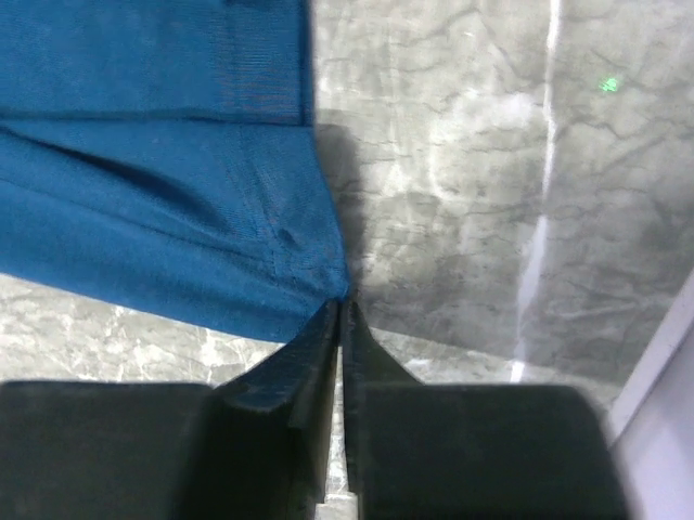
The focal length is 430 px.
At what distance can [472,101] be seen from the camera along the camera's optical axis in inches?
4.13

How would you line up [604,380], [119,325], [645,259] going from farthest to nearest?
1. [119,325]
2. [604,380]
3. [645,259]

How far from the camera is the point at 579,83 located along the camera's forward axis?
9.7 cm

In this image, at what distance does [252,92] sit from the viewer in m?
0.118

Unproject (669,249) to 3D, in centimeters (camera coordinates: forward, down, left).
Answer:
(11.0, -0.2, -8.2)

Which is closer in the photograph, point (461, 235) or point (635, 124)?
point (635, 124)

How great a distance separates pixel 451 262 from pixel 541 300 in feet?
0.096

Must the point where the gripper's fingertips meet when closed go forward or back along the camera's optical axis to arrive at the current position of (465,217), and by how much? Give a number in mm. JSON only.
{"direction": "back", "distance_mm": 28}

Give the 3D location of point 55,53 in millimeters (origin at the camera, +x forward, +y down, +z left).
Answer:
(129, -63, 92)

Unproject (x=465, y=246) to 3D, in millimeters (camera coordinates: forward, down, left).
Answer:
(126, -3, -33)

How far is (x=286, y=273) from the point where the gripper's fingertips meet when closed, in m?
0.023

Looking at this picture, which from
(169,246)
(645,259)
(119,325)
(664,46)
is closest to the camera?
(664,46)

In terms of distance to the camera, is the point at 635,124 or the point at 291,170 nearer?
the point at 635,124

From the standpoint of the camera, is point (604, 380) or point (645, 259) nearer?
point (645, 259)

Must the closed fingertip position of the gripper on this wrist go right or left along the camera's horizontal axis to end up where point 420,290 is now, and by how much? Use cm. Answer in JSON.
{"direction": "right", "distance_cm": 2.6}

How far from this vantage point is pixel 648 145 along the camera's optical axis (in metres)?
0.099

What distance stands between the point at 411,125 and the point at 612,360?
0.095 metres

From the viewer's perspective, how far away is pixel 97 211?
0.161 meters

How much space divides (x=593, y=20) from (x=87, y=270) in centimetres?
19.4

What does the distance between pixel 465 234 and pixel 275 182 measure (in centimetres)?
5.9

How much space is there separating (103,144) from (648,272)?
0.171m

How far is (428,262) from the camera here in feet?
0.433

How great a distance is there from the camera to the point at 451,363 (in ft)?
0.494

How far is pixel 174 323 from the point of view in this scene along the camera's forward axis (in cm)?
18.3

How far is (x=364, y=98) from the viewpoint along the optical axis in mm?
112

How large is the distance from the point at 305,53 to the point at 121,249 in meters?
0.111

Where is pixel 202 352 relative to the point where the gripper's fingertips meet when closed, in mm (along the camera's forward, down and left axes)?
(39, 24, 63)
